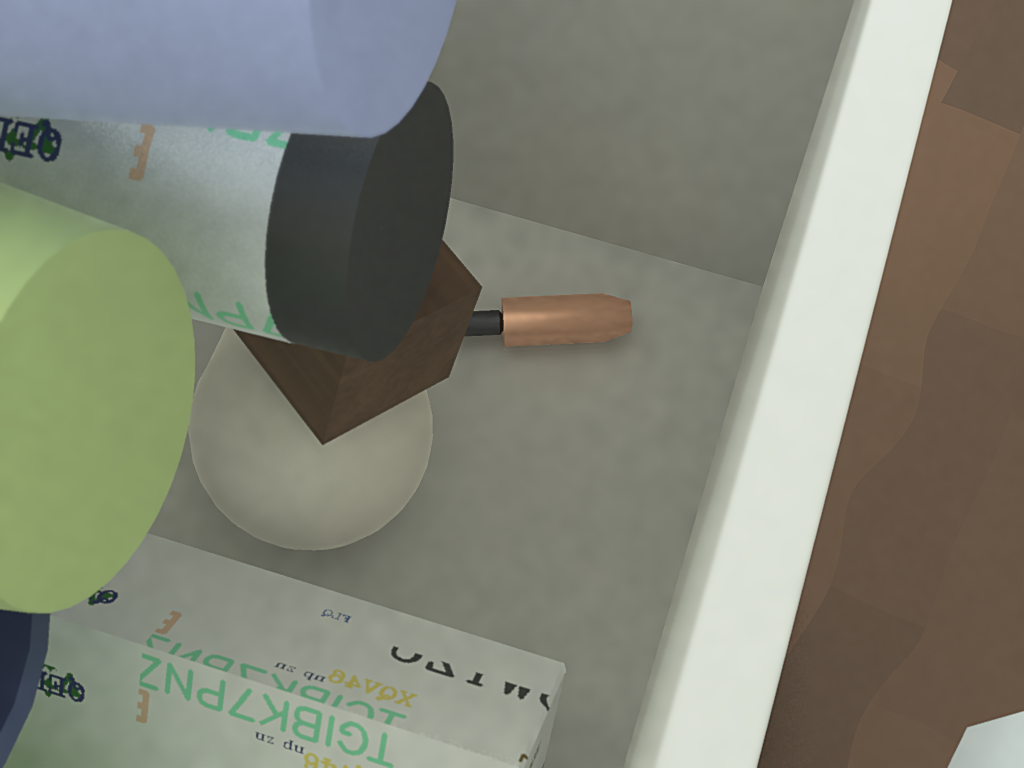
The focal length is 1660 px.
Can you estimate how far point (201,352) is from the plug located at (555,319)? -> 9.0 cm.
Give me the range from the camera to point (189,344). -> 26.6 cm.
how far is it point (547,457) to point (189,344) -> 15.8 cm.
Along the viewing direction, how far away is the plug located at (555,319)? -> 41.3 cm.
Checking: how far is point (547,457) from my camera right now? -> 40.9 cm.
